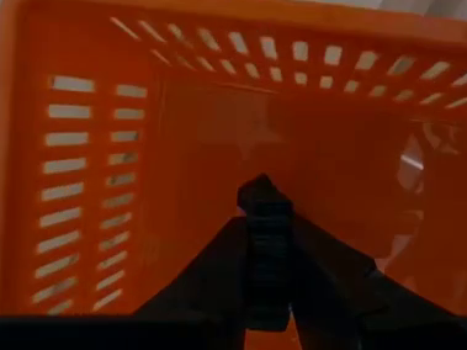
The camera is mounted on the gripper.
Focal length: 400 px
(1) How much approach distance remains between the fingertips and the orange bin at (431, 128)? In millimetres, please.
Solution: 22 mm
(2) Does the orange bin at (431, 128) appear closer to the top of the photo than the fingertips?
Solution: yes
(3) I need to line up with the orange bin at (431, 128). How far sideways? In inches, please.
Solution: right 2 in
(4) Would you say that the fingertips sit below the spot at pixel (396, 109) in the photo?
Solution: yes
